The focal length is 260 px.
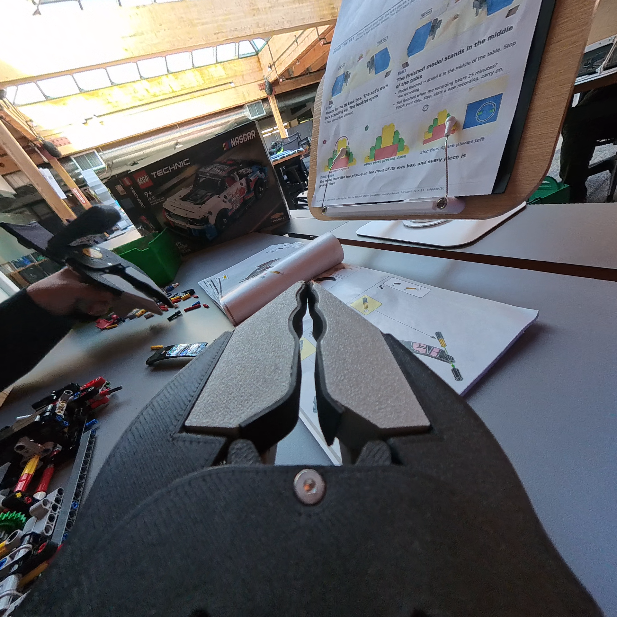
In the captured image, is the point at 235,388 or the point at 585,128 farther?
the point at 585,128

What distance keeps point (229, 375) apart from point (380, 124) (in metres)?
0.40

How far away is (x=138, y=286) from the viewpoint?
1.487ft

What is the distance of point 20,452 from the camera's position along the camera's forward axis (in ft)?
0.74

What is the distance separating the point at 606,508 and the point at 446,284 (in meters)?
0.21

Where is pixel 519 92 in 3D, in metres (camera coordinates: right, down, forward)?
(0.193, -0.198, 0.237)

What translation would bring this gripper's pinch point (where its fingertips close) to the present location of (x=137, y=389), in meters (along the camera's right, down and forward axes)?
(-0.204, 0.111, 0.156)

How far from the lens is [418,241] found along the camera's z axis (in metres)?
0.39

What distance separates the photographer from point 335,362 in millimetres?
83

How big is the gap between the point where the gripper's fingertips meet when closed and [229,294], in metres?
0.23

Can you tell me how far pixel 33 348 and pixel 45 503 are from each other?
31.8cm

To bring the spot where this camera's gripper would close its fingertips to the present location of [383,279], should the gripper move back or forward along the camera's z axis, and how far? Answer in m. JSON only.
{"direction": "forward", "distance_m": 0.171}

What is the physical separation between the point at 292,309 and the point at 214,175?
77.5 cm

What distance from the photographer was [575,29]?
0.683ft

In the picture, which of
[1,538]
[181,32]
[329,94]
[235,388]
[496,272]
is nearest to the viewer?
[235,388]

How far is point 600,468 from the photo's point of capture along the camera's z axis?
0.13 m

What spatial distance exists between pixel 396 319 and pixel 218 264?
514mm

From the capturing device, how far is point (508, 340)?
0.20m

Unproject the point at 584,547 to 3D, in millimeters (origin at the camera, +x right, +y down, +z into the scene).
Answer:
(115, 100, 108)

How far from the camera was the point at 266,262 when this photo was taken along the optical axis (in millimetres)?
510

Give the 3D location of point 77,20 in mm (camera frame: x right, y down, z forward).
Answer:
(-3293, -4119, 3697)

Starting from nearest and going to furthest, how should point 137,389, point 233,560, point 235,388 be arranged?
point 233,560, point 235,388, point 137,389

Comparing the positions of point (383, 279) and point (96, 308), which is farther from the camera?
point (96, 308)

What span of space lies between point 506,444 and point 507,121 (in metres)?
0.28

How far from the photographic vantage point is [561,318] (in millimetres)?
202

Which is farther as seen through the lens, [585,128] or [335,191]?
[585,128]

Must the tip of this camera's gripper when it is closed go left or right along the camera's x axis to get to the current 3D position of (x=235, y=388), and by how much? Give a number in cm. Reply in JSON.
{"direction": "left", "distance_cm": 2.1}
